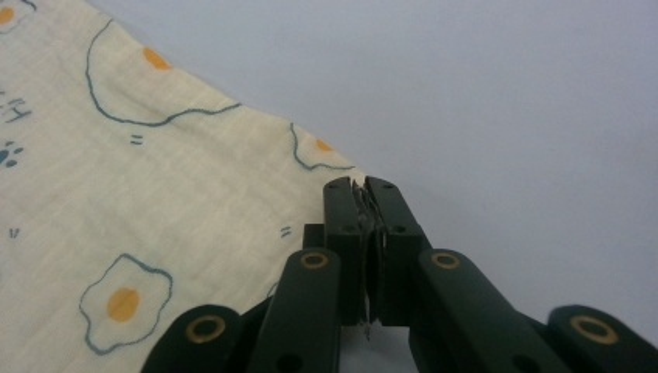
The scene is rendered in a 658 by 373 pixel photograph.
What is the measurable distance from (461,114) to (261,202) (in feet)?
0.269

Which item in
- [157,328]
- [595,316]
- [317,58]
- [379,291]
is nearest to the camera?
[595,316]

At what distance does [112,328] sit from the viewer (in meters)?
0.104

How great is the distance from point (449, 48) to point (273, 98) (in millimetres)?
77

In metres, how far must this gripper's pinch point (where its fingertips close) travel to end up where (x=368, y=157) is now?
0.021

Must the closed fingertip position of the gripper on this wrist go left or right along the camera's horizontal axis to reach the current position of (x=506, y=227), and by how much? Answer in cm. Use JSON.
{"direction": "right", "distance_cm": 4.9}

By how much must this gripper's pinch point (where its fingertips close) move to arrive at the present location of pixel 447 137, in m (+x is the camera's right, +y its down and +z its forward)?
(0.035, -0.025, 0.013)

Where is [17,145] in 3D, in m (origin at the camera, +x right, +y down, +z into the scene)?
(-0.126, -0.017, 0.136)

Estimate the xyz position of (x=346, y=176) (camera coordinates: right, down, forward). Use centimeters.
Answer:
(0.6, -0.3, 11.3)

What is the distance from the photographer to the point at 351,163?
0.123 metres

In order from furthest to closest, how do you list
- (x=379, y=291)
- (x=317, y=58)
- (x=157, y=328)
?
(x=317, y=58), (x=157, y=328), (x=379, y=291)

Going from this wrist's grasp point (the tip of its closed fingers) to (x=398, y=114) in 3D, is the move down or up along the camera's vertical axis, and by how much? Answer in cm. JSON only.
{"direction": "up", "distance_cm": 3.4}

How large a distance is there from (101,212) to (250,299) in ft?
0.227

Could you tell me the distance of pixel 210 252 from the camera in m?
0.112

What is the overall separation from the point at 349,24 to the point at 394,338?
0.131 m

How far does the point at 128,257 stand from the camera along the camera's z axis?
0.372ft

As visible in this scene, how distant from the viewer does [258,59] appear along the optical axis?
0.147m

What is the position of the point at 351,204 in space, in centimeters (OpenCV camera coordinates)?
(0.6, 0.5, 8.8)

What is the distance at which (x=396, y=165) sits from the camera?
12.1 cm

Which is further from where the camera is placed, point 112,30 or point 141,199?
point 112,30

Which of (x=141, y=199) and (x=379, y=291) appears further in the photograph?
(x=141, y=199)

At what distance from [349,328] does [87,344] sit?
3.26 inches

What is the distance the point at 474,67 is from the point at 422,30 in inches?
1.13

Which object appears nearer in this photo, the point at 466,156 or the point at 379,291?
the point at 379,291

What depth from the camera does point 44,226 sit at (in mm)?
120

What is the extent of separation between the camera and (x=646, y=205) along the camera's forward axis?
11.1 centimetres

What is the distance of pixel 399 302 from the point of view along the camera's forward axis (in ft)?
0.252
